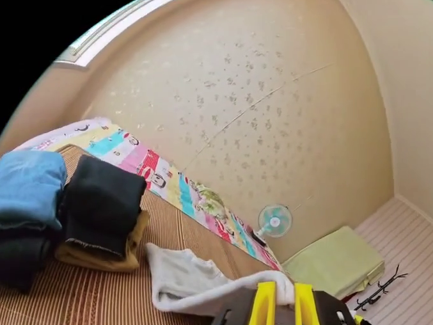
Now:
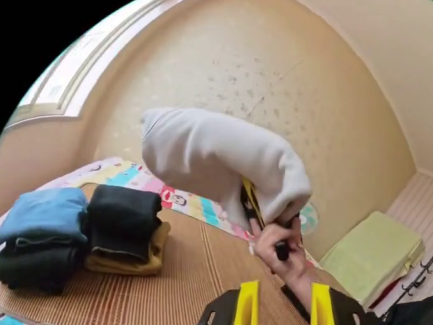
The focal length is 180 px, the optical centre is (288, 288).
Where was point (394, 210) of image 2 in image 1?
[363, 228]
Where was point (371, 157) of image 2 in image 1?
[355, 175]
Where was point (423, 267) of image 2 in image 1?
[379, 287]
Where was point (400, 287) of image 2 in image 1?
[354, 301]
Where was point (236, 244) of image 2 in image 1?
[209, 240]
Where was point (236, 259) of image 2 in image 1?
[208, 258]
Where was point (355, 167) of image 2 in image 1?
[337, 182]
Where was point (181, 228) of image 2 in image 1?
[157, 216]
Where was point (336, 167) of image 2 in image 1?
[320, 177]
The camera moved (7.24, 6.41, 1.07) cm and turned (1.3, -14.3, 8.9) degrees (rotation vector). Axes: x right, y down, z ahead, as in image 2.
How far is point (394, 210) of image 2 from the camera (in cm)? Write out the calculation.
In image 1: (363, 228)
Lens distortion: too large to triangulate
Depth by eye: about 272.9 cm
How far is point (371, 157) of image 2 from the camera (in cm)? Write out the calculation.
In image 1: (355, 175)
Lens distortion: too large to triangulate
Depth by eye: about 194.7 cm
